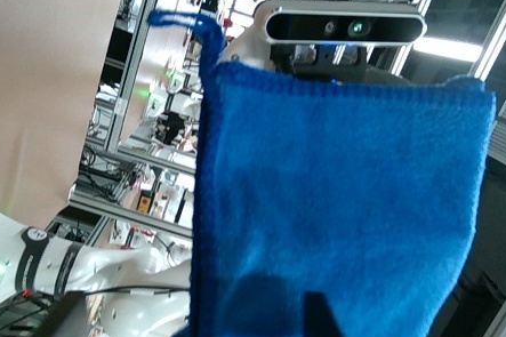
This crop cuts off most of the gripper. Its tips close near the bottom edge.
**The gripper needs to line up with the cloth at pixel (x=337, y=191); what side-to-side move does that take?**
right: 4.9 cm

